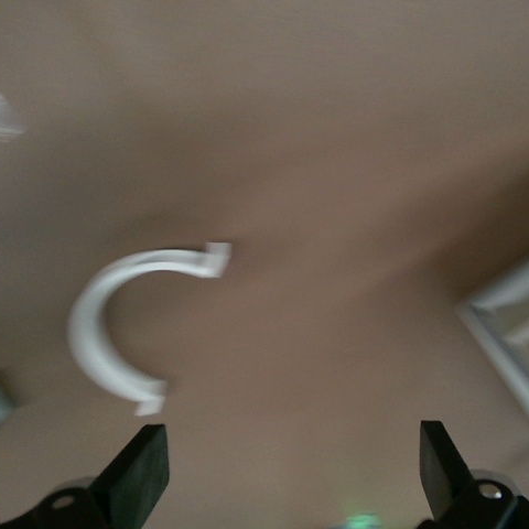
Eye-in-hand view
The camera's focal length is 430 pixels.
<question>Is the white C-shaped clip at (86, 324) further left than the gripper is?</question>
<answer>yes</answer>
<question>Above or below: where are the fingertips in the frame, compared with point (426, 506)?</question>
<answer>In the frame, the fingertips are above point (426, 506).</answer>
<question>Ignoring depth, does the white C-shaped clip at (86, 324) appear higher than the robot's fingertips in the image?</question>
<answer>Yes.</answer>
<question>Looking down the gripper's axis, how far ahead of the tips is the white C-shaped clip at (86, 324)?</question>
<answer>Something like 22.8 centimetres.</answer>
